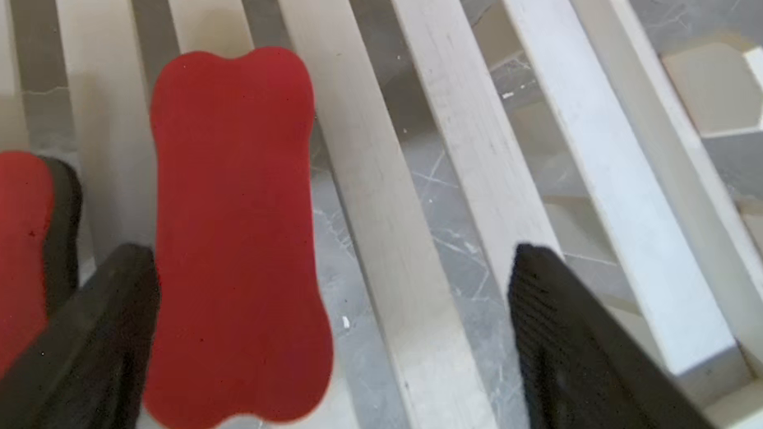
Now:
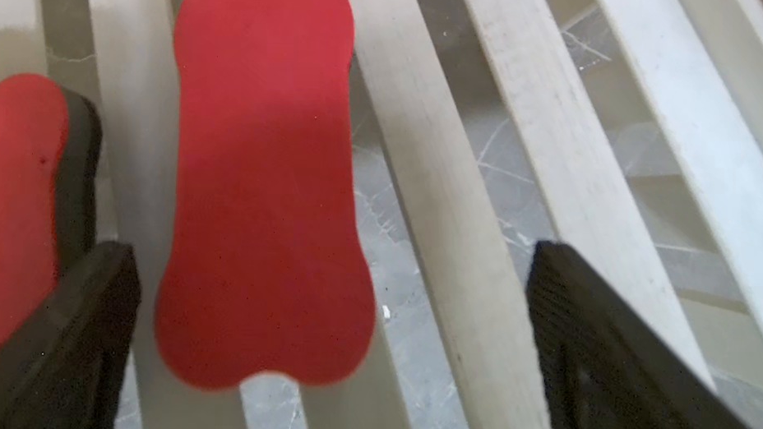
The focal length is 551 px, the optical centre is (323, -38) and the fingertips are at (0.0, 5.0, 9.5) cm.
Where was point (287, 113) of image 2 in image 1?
[255, 182]
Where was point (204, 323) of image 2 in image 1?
[183, 376]
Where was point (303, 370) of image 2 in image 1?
[271, 411]
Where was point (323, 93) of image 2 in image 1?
[287, 163]
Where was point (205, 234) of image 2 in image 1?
[182, 295]
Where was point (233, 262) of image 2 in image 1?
[208, 319]
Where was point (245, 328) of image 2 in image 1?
[219, 377]
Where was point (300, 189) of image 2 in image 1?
[267, 250]
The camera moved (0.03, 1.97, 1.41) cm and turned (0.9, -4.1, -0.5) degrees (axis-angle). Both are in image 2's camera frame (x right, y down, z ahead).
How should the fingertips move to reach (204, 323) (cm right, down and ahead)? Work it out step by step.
Same point in image 1: (183, 376)
Lens distortion: small, but non-square pixels can throw off triangulation
Depth: about 9.8 cm
Right of the camera: about -2.1 cm
Down from the camera: about 6.0 cm
Offset = (right, down, depth) - fingertips = (-2.1, 6.0, 9.8) - (0.0, 5.0, 9.5) = (-2.1, 1.0, 0.3) cm
Between the fingers? maybe
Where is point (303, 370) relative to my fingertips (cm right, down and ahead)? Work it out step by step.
Same point in image 1: (271, 411)
Lens distortion: small, but non-square pixels can throw off triangulation
Depth: about 9.5 cm
Right of the camera: about -0.3 cm
Down from the camera: about 6.6 cm
Offset = (right, down, depth) - fingertips = (-0.3, 6.6, 9.5) - (0.0, 5.0, 9.5) = (-0.3, 1.6, 0.0) cm
Between the fingers? maybe
